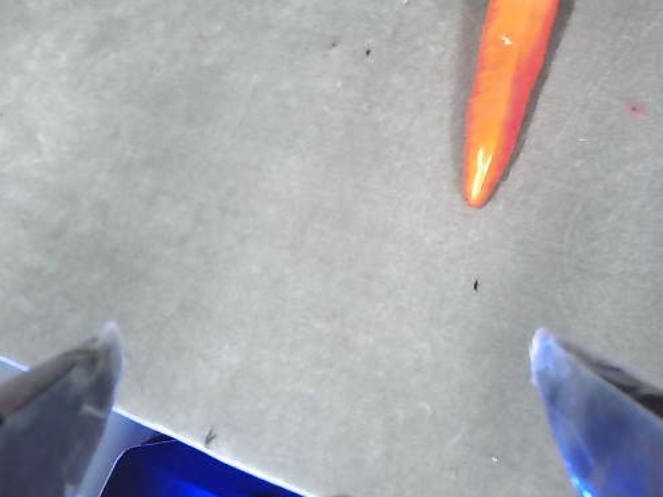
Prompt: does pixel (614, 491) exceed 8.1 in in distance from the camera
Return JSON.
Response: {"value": false}

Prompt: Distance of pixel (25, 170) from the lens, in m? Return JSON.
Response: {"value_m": 0.400}

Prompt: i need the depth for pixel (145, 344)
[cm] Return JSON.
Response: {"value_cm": 34.7}

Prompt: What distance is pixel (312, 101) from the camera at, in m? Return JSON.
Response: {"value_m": 0.374}

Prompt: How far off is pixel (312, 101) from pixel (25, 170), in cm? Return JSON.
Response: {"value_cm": 19.8}

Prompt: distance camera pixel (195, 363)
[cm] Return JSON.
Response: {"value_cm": 33.8}

